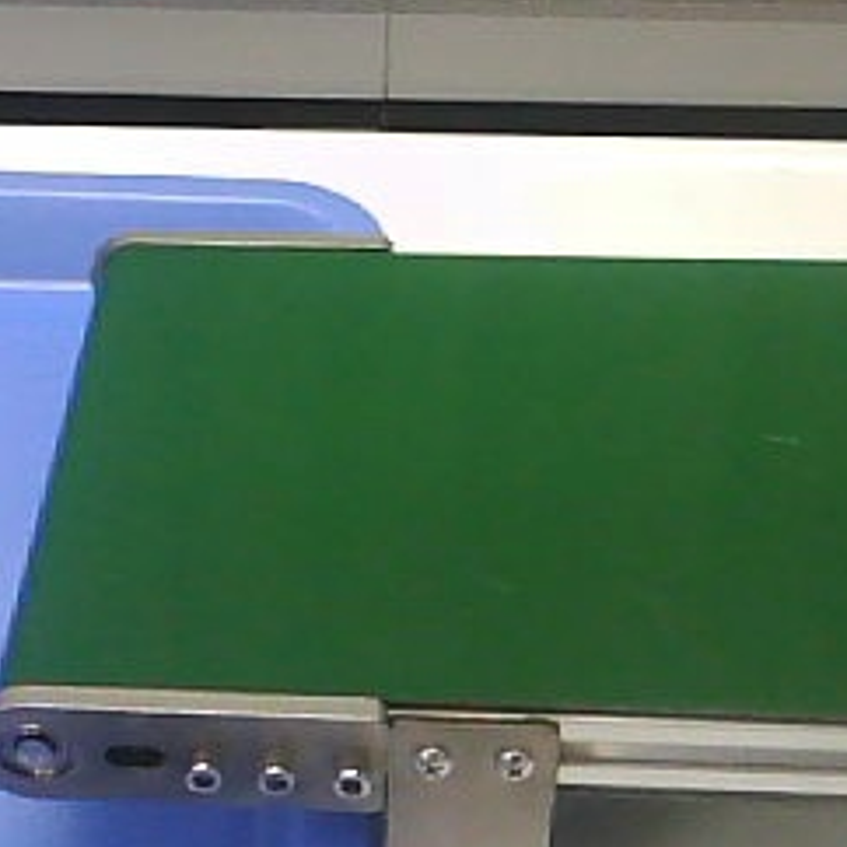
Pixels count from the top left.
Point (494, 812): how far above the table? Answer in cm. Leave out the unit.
4.1

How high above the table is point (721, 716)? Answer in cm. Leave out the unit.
6.4

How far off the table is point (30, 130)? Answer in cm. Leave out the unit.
0.0

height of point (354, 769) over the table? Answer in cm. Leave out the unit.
5.6

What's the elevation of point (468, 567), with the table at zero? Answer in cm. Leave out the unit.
6.5

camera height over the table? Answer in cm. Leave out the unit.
33.1

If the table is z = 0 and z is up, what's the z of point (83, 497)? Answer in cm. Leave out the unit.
6.4

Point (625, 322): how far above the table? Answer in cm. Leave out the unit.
6.3

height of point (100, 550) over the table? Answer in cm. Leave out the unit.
6.5

